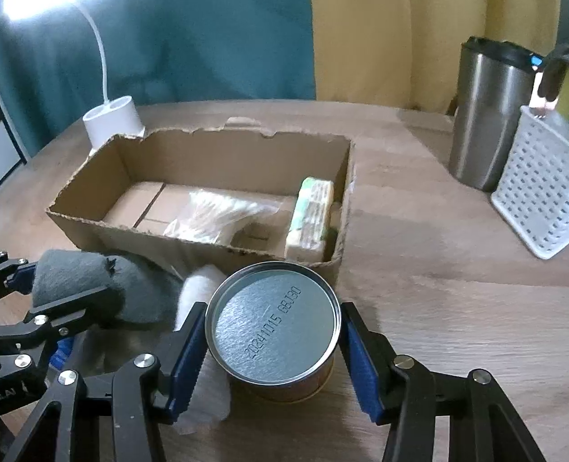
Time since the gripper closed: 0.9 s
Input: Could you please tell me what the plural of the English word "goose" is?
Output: It is "geese".
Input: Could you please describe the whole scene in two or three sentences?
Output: A black gripper holds a round container with a silver, printed lid above a wooden table. Behind it is an open cardboard box with a clear plastic bag and a small green and white carton inside. A steel tumbler and a white perforated basket stand to the right, with teal and yellow surfaces in the background.
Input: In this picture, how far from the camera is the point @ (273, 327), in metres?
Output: 0.105
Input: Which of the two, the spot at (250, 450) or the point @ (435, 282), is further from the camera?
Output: point @ (435, 282)
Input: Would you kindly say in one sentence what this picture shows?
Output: The picture shows a black gripper holding a silver-lidded container in front of an open cardboard box on a wooden table.
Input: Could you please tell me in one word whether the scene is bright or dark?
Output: Bright
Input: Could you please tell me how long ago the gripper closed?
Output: The gripper closed 0.9 s ago.
